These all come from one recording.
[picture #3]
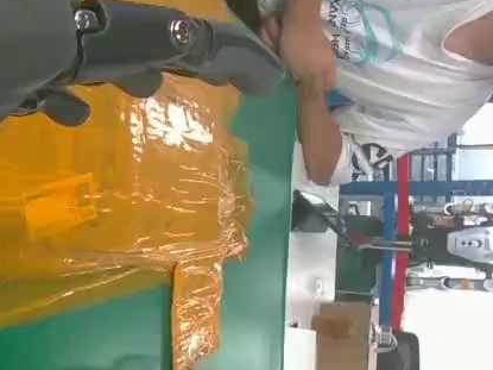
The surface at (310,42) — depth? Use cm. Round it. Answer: 86 cm
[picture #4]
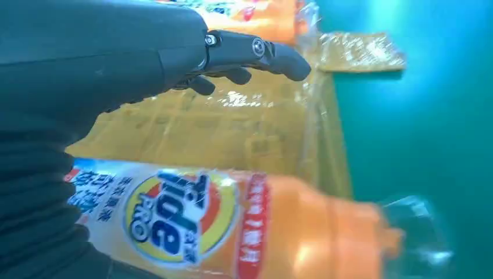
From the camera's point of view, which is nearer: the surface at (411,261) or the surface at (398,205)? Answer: the surface at (411,261)
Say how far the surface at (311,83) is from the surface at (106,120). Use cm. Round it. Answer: 27 cm
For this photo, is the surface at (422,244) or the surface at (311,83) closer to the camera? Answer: the surface at (422,244)
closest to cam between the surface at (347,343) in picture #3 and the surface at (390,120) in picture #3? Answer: the surface at (390,120) in picture #3
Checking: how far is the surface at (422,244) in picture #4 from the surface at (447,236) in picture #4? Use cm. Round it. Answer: 2 cm
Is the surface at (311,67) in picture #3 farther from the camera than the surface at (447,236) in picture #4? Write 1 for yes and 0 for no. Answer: 1
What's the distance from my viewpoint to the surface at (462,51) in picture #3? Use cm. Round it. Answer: 84 cm
